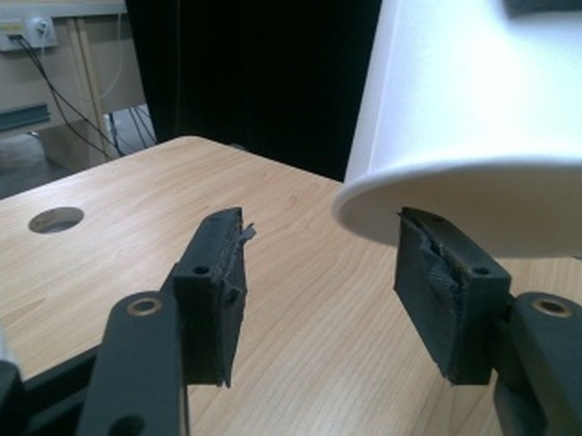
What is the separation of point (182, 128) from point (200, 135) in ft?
0.232

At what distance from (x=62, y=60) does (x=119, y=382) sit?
1590 millimetres

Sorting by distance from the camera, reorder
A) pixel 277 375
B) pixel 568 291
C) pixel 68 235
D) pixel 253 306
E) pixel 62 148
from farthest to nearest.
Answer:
pixel 62 148 > pixel 68 235 > pixel 568 291 > pixel 253 306 > pixel 277 375

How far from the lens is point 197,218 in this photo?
0.393 metres

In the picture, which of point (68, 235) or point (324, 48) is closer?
point (68, 235)

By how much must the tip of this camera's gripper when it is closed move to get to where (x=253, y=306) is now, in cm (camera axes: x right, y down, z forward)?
(-3.4, 5.8, 17.9)

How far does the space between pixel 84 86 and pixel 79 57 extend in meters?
0.101

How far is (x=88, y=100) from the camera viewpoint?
4.754 ft

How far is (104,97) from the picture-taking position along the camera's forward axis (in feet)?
4.910

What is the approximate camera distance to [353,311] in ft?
0.957

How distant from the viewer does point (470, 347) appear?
77mm

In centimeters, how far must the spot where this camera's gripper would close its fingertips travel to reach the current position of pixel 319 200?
32.0

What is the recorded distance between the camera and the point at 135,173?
1.562ft

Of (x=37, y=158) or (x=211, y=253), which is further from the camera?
(x=37, y=158)

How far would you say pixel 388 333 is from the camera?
0.275m

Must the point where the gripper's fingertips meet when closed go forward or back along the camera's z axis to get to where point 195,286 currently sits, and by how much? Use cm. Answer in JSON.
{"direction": "back", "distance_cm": 4.2}

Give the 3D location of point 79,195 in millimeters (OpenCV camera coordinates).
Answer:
(-233, -25, 426)

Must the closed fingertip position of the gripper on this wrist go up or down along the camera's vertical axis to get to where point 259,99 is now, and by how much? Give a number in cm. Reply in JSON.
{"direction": "up", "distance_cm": 41.1}

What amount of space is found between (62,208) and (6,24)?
112.8 cm

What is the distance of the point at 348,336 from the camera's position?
272 mm

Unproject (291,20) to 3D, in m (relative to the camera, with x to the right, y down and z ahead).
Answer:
(0.002, -0.560, 1.119)

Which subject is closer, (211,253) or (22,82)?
(211,253)

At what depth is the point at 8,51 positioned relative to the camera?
119.9cm

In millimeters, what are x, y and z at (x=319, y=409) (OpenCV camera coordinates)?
(16, 110, 225)

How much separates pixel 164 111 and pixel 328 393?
1390mm

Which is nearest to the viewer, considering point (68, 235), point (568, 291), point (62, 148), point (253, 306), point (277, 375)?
point (277, 375)

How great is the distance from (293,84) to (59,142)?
113.4 centimetres
